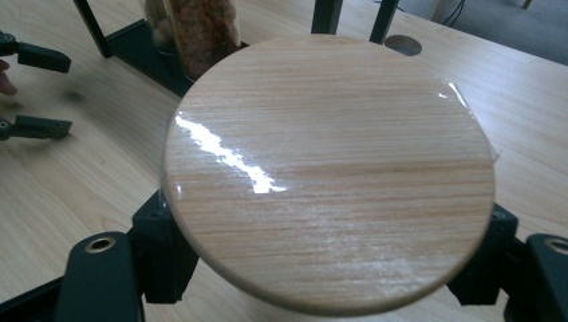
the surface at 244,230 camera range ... 2.4 inches.
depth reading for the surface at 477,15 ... 77.2 inches.
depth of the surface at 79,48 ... 16.0 inches.
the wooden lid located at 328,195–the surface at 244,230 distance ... 0.8 inches.
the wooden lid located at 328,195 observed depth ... 2.6 inches.
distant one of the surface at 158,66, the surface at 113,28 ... The surface at 113,28.
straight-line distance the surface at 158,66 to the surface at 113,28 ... 5.9 inches.
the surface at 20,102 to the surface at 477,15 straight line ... 97.3 inches.
